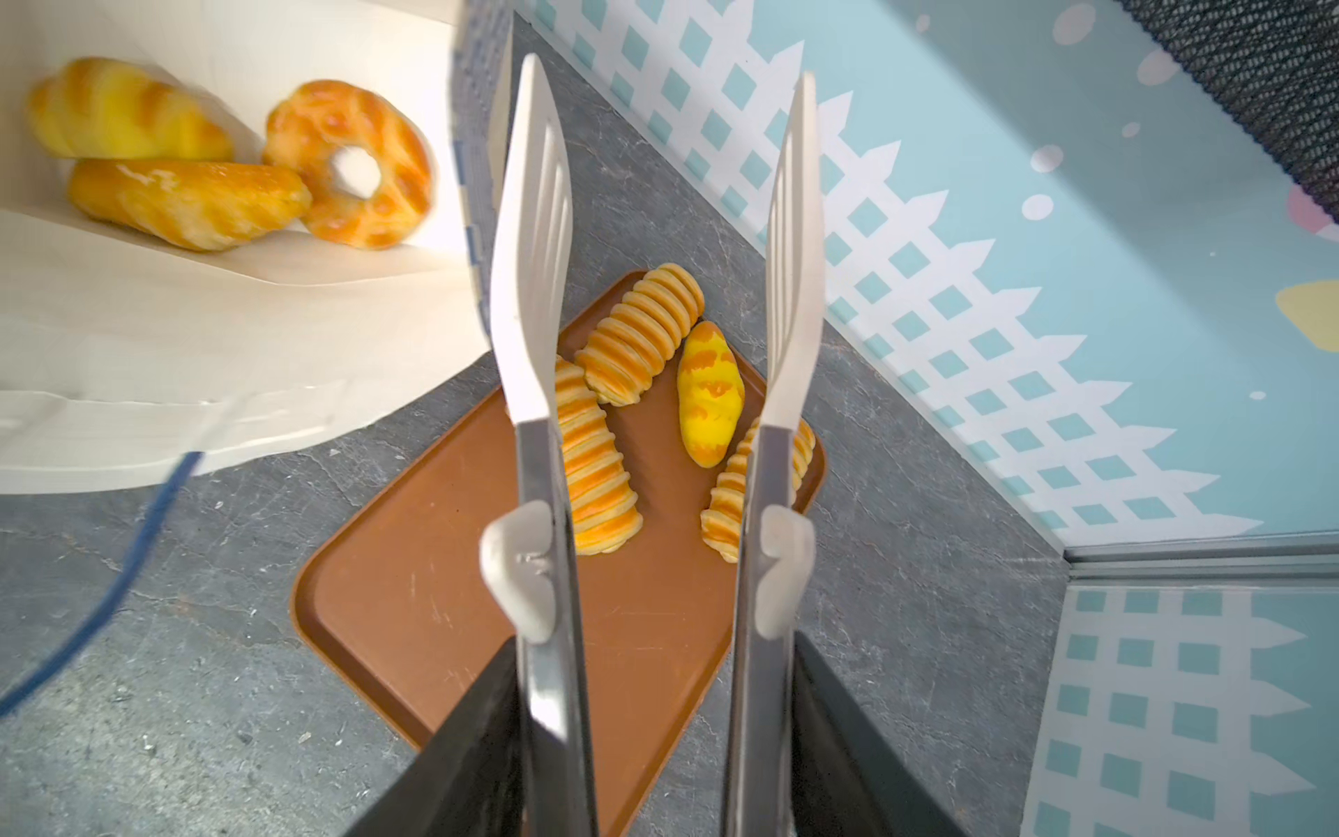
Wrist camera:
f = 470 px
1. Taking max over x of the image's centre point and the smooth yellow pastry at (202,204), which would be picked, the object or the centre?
The centre.
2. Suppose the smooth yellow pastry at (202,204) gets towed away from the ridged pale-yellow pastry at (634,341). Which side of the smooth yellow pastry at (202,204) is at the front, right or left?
Left.
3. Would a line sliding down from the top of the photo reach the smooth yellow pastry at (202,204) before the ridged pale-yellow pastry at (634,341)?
Yes.
